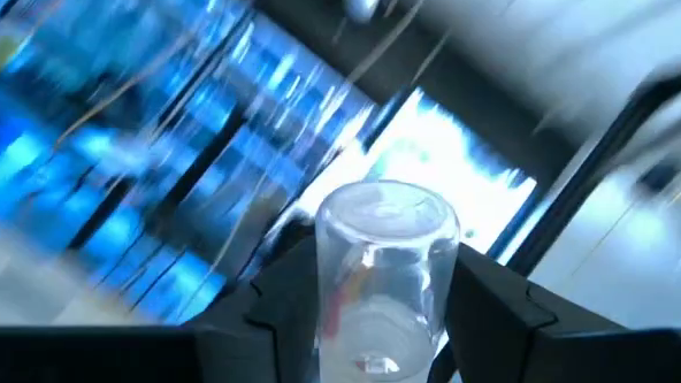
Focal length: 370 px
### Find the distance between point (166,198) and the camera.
194 centimetres

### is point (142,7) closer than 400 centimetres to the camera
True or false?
true

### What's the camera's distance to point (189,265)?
192 centimetres

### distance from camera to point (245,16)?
223 centimetres

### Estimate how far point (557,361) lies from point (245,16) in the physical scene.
250 centimetres

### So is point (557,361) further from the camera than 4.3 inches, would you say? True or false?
false

